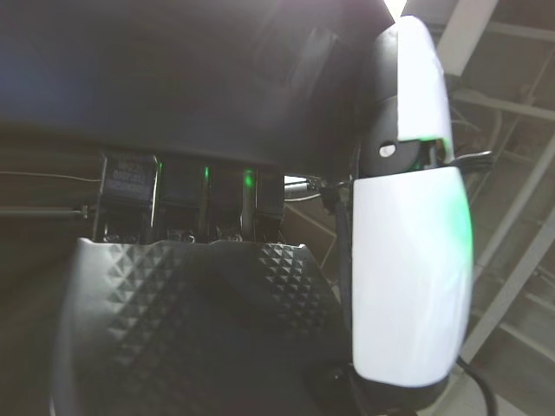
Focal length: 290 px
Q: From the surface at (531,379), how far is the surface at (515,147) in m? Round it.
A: Approximately 1.7 m.
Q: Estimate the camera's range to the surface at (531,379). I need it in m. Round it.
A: Approximately 2.0 m.
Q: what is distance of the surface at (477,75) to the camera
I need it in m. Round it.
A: Approximately 2.0 m.
